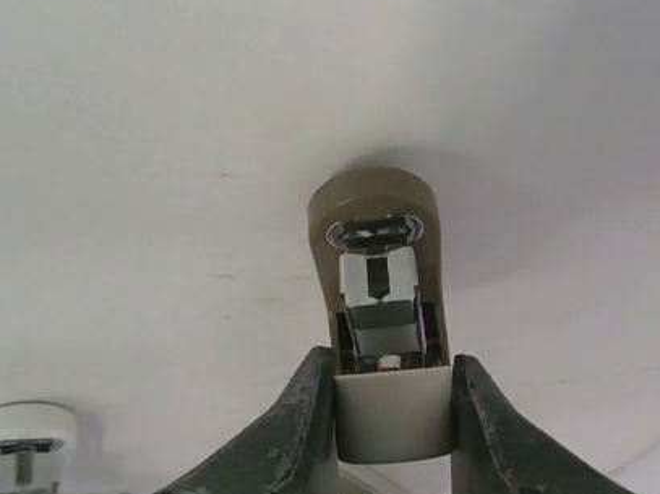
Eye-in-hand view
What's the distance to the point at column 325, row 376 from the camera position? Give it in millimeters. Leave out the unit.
123
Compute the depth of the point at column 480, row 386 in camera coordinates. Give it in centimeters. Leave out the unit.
11.4
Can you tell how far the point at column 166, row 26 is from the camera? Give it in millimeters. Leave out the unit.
115
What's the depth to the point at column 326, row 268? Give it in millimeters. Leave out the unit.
144
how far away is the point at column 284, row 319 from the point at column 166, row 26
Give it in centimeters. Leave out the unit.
9.7
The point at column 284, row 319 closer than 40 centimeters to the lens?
yes
